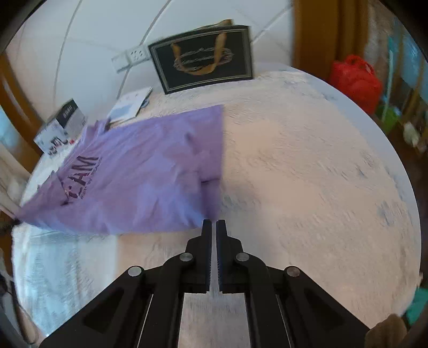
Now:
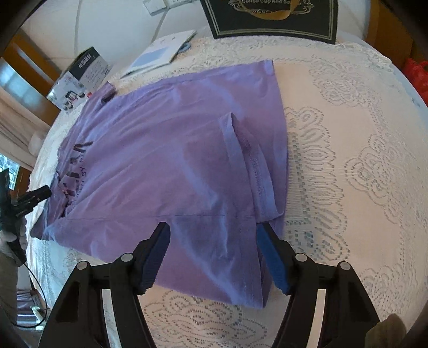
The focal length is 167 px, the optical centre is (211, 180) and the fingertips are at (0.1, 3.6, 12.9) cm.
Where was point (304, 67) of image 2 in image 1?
[234, 104]
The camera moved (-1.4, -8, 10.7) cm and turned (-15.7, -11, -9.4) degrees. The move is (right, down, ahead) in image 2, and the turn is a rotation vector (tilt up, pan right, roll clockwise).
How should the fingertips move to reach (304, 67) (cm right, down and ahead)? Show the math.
In image 1: (234, 104)
Lens distortion: too large to triangulate
Estimated depth: about 18.4 cm
Right of the camera: about 14.4 cm
Down from the camera: about -17.6 cm
Offset = (right, down, depth) - fingertips = (14.4, -17.6, 18.4) - (0.1, 3.6, 12.9) = (14.3, -21.2, 5.5) cm
Between the fingers? no
